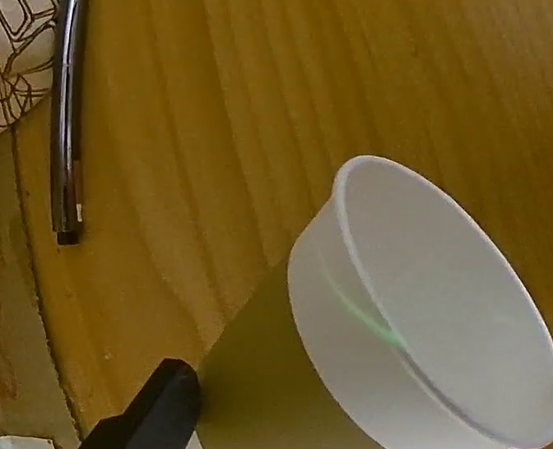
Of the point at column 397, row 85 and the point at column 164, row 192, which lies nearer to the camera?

The point at column 397, row 85

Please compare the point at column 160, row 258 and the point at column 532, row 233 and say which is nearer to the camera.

The point at column 532, row 233

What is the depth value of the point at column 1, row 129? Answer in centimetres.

About 22.5 cm

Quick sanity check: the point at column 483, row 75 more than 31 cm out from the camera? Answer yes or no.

No

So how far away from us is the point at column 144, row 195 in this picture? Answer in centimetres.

About 18.7 cm

